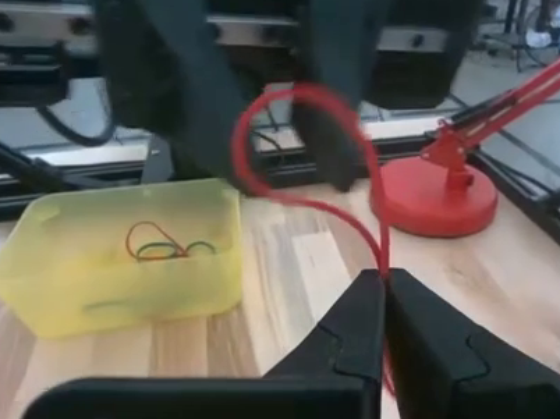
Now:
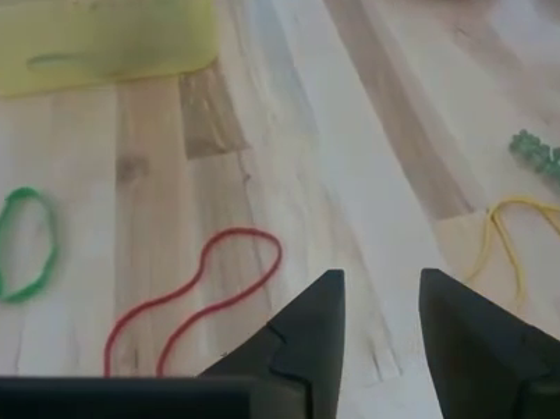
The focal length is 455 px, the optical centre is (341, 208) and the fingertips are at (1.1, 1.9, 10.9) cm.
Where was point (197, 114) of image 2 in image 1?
[220, 356]
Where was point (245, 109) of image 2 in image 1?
[263, 346]
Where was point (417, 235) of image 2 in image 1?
out of view
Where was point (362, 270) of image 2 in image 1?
out of view
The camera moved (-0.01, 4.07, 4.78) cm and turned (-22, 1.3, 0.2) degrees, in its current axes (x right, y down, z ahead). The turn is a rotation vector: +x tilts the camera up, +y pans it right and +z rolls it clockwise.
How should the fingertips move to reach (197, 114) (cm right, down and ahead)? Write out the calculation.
In image 1: (220, 356)
Lens distortion: small
With the camera's turn undone = (220, 356) rotated by (22, -1.3, -0.2) degrees = (215, 177)
Disparity in y = 177 − 114 = 63 px
Pixels from centre = 177 − 208 = -31 px
Depth = (focal length × move down − pixels from centre × move ahead) ÷ disparity = (455 × 4.07 − (-31) × 4.78) ÷ 63 = (1851.85 − (-148.18)) ÷ 63 = 2000.03 ÷ 63 = 31.7 cm
Right of the camera = (x − centre x) × depth ÷ focal length = (197 − 341) × 31.7 ÷ 455 = -10.0 cm
Down from the camera = (y − centre y) × depth ÷ focal length = (114 − 208) × 31.7 ÷ 455 = -6.5 cm
Offset = (right, down, depth) − fingertips = (-10.0, -6.5, 31.7) − (1.1, 1.9, 10.9) = (-11.1, -8.4, 20.8) cm
Would the fingertips close on that exact spot? no
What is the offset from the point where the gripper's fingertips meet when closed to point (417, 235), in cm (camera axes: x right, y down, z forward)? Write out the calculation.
In image 1: out of view, so can't triangulate
Estimated depth ≈ 26.1 cm
Right of the camera = (x − centre x) × depth ÷ focal length = (417 − 341) × 26.1 ÷ 455 = 4.4 cm
Down from the camera = (y − centre y) × depth ÷ focal length = (235 − 208) × 26.1 ÷ 455 = 1.5 cm
Offset = (right, down, depth) − fingertips = (4.4, 1.5, 26.1) − (1.1, 1.9, 10.9) = (3.3, -0.4, 15.2) cm
Would the fingertips close on that exact spot? no
